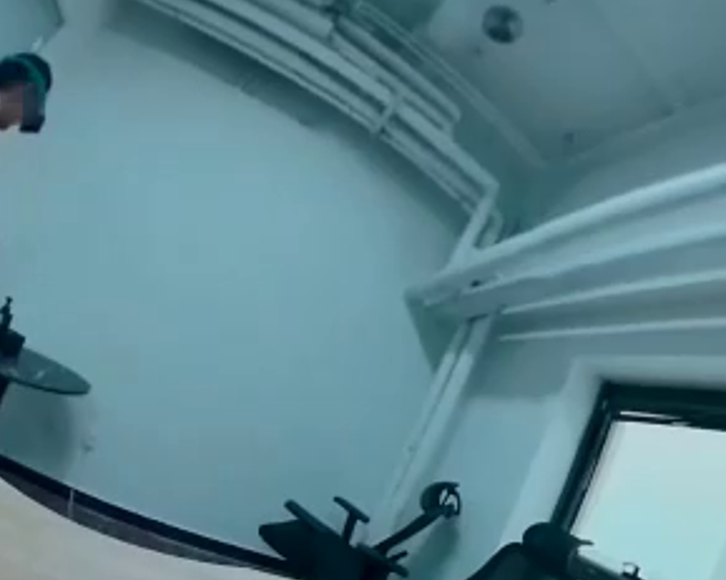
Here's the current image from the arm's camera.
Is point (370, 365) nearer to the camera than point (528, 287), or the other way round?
Point (528, 287)
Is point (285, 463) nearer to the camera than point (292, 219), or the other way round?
Point (285, 463)
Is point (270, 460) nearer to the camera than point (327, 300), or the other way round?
Point (270, 460)
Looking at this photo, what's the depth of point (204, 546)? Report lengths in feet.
~5.9 ft
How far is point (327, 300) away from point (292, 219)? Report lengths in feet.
~1.7 ft
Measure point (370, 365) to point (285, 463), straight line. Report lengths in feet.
~2.6 ft
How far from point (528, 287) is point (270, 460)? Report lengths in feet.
~5.5 ft
